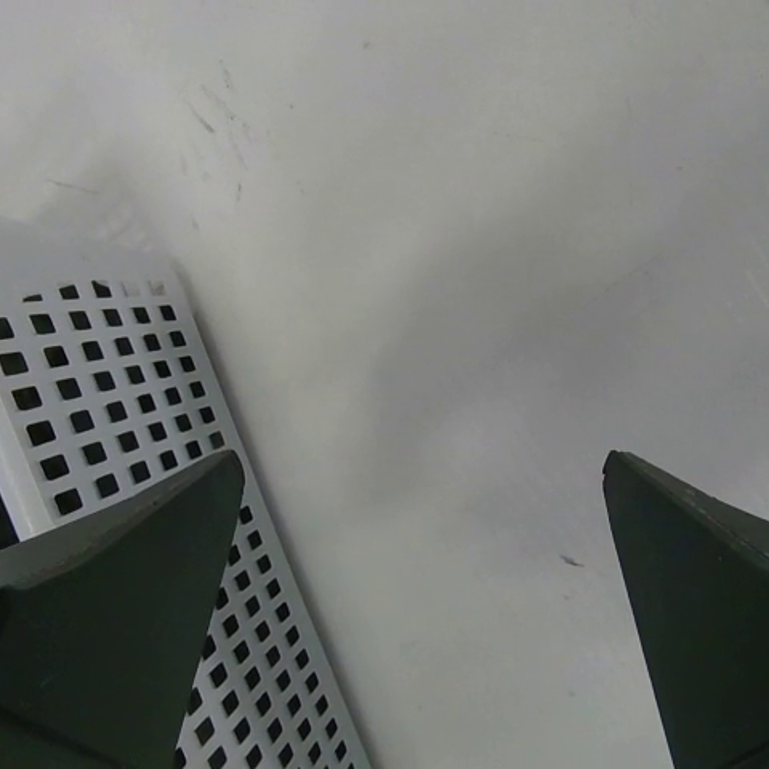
Q: left shift needed to align gripper with the white basket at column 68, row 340?
A: yes
Q: Distance from the jaw tips to the white basket along the approach axis?
A: about 55 mm
